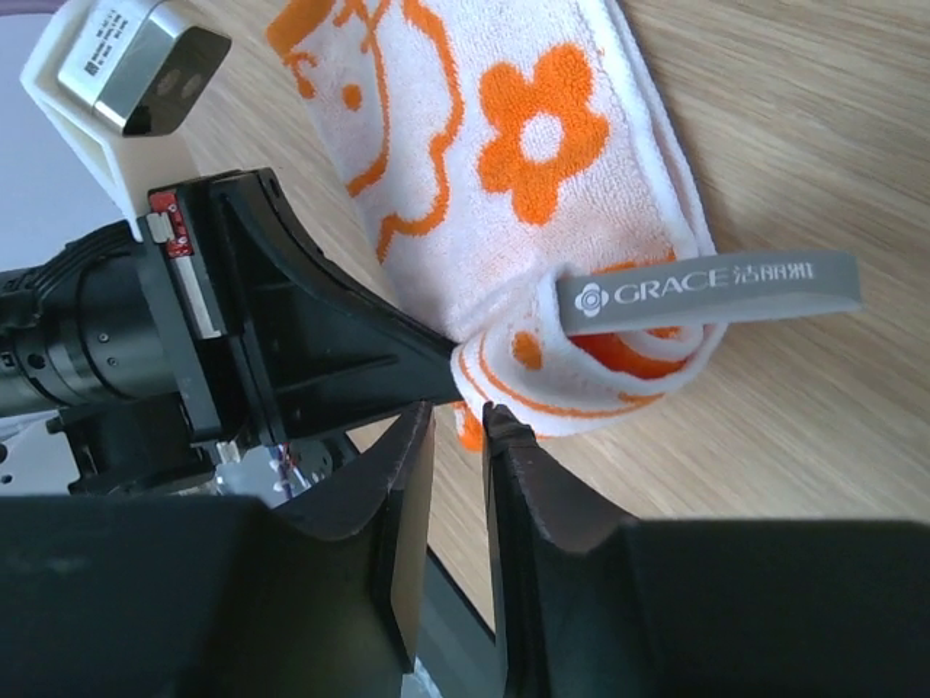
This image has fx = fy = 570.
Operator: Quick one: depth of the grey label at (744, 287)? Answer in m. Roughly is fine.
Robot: The camera is 0.14 m from the grey label at (744, 287).
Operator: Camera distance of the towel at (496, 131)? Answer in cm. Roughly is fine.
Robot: The towel at (496, 131) sits about 19 cm away.
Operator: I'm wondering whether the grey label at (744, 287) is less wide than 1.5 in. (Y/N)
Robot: Y
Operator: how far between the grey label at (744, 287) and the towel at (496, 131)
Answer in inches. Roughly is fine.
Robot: Close to 4 in.
